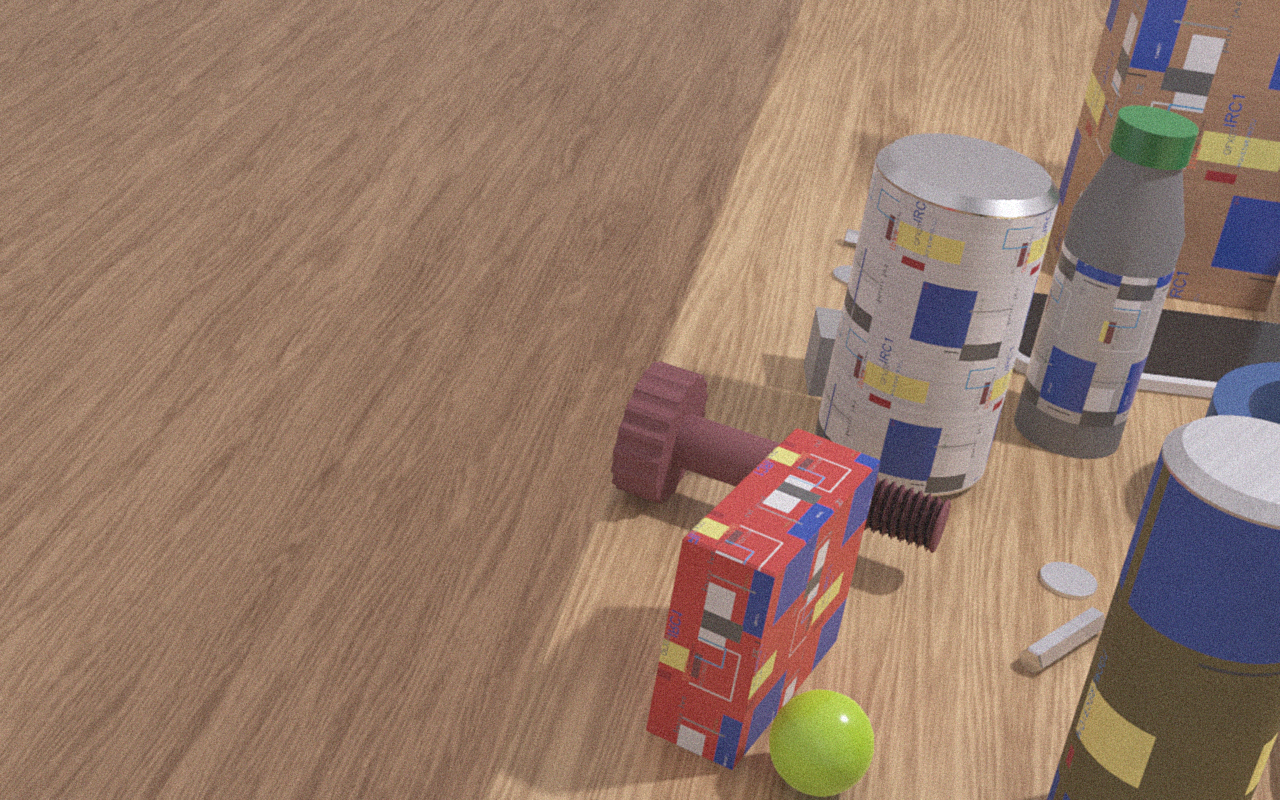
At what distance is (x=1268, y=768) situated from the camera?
622 millimetres

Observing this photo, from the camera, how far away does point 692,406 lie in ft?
2.283

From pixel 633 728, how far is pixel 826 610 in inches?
2.87

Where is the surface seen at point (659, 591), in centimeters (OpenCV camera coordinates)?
(0.6, 6.4, 65.6)

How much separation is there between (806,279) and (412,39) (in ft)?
6.995

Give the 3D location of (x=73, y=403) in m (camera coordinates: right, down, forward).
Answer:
(-0.548, 0.003, 1.907)

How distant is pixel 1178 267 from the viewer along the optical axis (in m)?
0.919

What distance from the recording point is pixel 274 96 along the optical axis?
104.38 inches

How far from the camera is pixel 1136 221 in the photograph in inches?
28.78

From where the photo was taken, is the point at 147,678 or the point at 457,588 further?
the point at 457,588

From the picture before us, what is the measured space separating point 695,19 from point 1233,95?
2377mm

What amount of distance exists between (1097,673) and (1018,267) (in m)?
0.187

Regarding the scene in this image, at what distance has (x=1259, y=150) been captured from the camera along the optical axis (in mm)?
889

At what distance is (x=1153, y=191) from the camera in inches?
28.69

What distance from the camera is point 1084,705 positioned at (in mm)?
553

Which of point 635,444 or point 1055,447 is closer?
point 635,444

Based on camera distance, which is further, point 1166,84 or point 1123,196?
point 1166,84
